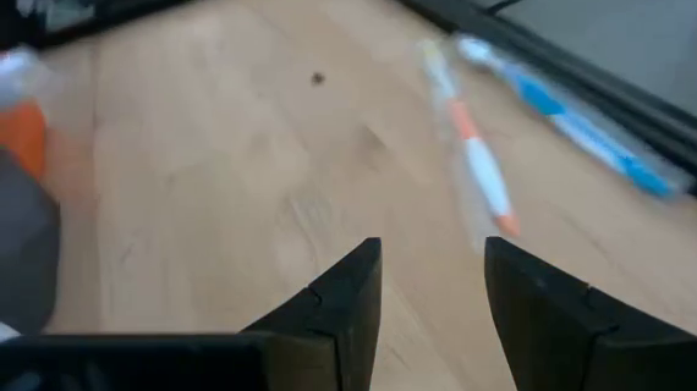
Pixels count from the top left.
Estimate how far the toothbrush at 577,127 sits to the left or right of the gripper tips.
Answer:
Right 10.3 cm
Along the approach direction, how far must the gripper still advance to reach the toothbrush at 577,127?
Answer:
14.5 cm
